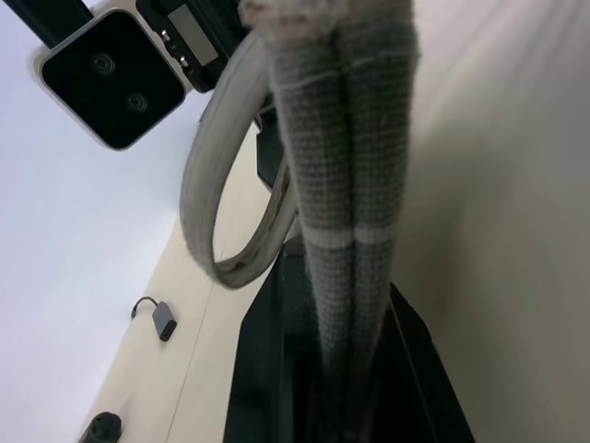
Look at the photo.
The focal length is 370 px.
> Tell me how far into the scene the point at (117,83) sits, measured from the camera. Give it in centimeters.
14.6 cm.
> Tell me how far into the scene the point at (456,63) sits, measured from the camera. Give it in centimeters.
25.2 cm.
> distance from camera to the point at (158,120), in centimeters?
16.3 cm.
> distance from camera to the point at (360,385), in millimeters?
61 mm.
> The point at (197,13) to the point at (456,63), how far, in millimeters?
198 mm.
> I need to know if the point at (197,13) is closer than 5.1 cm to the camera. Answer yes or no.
No.
